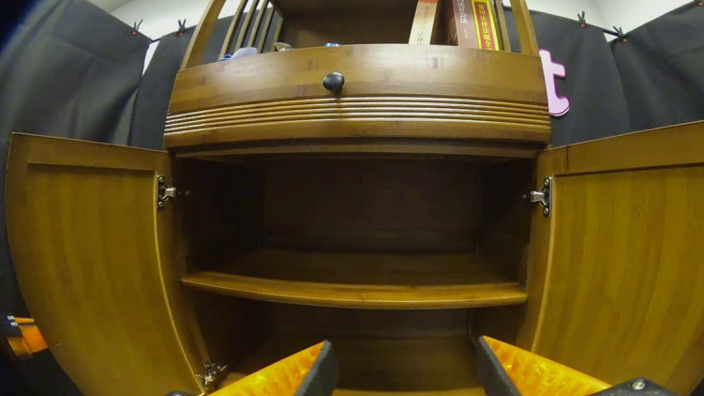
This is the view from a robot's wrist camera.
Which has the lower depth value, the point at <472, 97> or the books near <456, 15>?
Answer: The point at <472, 97>.
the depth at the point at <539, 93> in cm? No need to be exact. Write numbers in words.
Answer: Thirty-two centimetres.
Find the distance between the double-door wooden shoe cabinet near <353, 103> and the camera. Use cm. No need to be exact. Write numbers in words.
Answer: Thirty-six centimetres.
